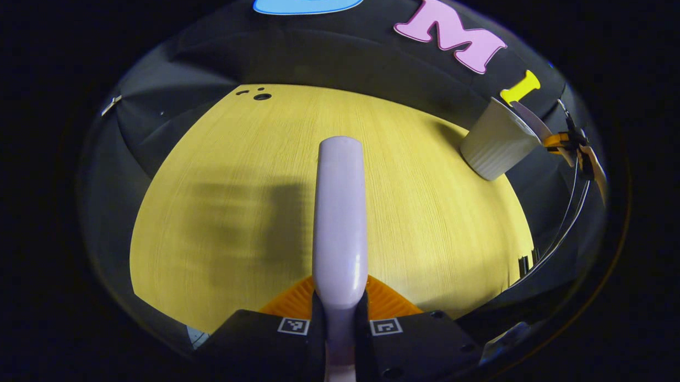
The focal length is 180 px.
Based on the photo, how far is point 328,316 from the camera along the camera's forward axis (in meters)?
0.087

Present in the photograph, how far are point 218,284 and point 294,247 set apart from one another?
127 mm

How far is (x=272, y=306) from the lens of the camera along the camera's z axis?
0.269ft

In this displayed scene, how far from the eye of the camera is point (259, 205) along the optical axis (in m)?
0.243

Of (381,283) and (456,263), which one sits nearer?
(381,283)

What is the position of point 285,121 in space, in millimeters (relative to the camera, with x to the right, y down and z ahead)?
(-129, -187, 375)

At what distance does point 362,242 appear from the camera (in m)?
0.112

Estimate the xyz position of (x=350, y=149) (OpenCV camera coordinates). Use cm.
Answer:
(0.8, -3.9, 14.2)

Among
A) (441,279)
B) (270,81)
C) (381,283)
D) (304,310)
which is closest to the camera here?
(304,310)

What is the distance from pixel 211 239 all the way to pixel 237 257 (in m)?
0.054

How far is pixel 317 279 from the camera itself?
0.101 m

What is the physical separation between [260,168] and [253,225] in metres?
0.120

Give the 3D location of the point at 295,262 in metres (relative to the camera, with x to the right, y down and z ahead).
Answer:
(-0.058, 0.104, 0.205)

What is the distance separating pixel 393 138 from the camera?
1.341 ft

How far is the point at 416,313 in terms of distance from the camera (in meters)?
0.073

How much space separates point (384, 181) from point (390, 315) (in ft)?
0.878

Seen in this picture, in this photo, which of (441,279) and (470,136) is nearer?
(441,279)

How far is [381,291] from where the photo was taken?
10.4 cm

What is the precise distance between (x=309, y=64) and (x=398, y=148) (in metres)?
0.435

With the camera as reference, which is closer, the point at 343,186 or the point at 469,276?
the point at 343,186

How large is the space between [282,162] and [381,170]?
7.29 inches

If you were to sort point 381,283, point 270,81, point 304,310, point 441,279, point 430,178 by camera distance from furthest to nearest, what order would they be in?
point 270,81
point 430,178
point 441,279
point 381,283
point 304,310

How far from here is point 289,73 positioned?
0.470 meters
